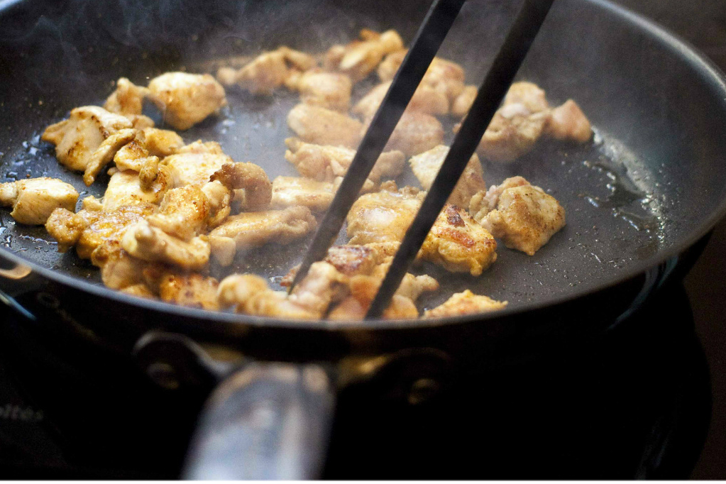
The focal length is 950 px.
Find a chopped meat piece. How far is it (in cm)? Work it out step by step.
Position in the image: (337, 161)
Edges: (284, 156), (404, 167)
Size in pixels = sqrt((404 - 284)^2 + (167 - 156)^2) = 121 px
Actual size ≈ 4.4 cm
Distance from the camera = focal length * actual size / size in pixels = 950 * 4.4 / 121 = 34.5 cm
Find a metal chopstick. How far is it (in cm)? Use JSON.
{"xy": [498, 73], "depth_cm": 25.9}
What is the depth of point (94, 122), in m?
0.347
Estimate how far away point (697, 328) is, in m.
0.303
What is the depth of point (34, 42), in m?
0.368
